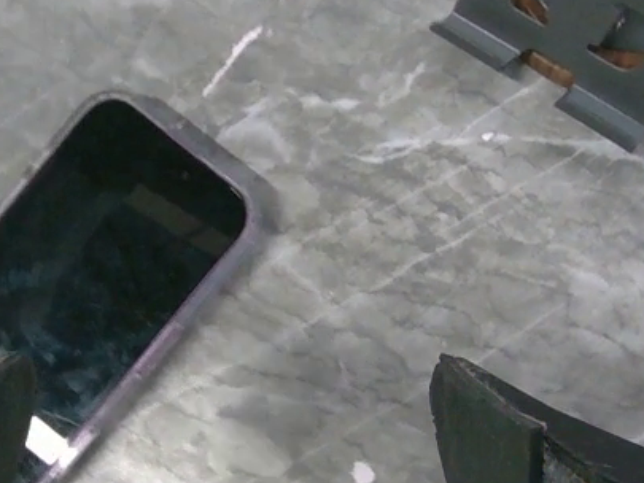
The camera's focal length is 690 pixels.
Tell me how far into the scene pixel <188, 204> sits, measured from the camera. Use meters. Answer in a sentence.
It's roughly 0.215 m from the lens.

Now find how far pixel <188, 204> is from pixel <479, 97>. Use meters. Tell me briefly.
0.098 m

In the actual world, pixel <391, 166> is how far from pixel <40, 264>, in meters? Tell me briefly.
Close to 0.117 m.

How far apart, point to point, are pixel <264, 156> and pixel <326, 161>, in meters? Answer in a sentence.
I get 0.020 m.

Estimate depth: pixel <326, 161>. Use meters. Tell me briefly.
About 0.226 m.

